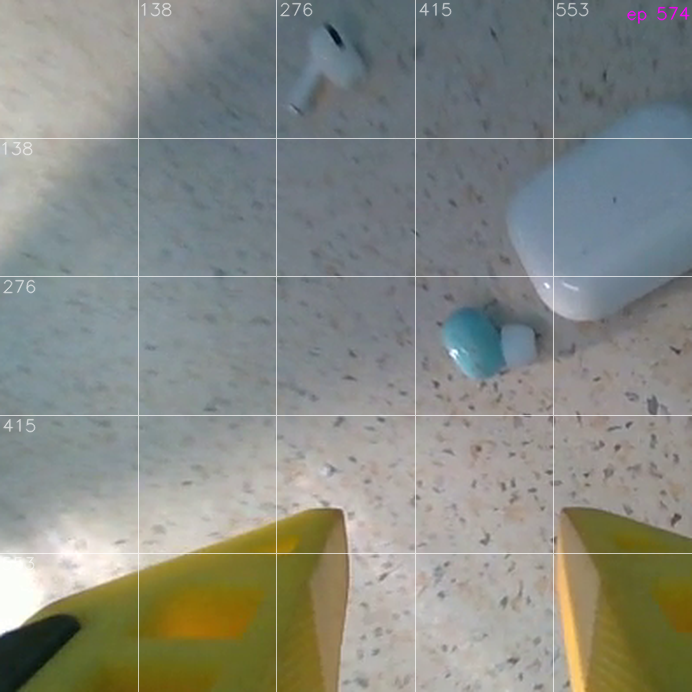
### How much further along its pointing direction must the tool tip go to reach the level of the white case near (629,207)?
3.8 inches.

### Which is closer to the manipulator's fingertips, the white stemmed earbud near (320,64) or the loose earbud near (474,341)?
The loose earbud.

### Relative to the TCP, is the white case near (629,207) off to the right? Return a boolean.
True

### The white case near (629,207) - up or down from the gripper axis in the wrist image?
Up.

